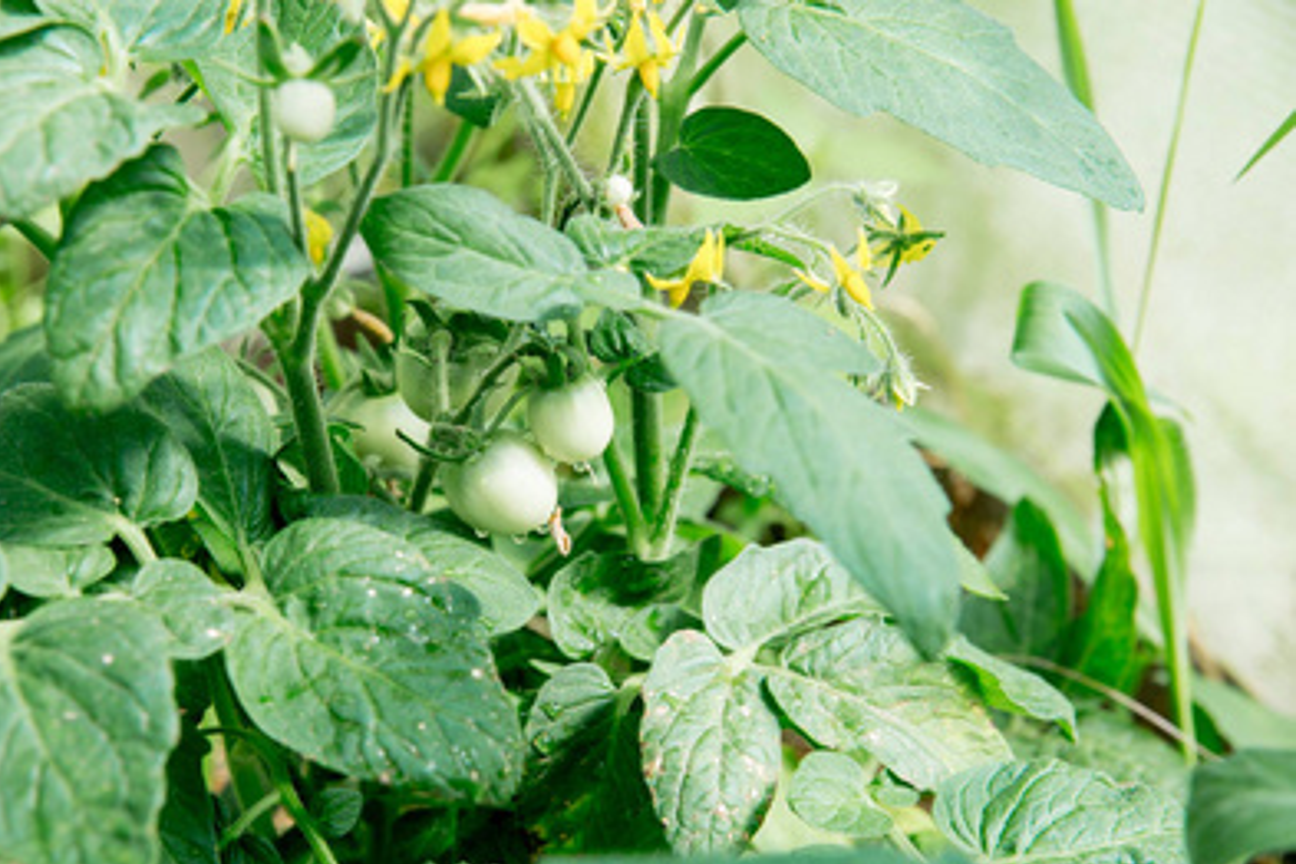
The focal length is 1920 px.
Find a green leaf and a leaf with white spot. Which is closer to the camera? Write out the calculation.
Green leaf: at (1142, 436), depth ≈ 49.1 cm
Leaf with white spot: at (377, 664), depth ≈ 36.3 cm
Compare the depths: 36.3 < 49.1
Closer to the camera: leaf with white spot
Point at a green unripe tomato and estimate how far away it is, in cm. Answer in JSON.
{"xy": [502, 486], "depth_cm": 40.6}
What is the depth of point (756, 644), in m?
0.414
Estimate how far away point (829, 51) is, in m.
0.413
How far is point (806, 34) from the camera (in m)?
0.415
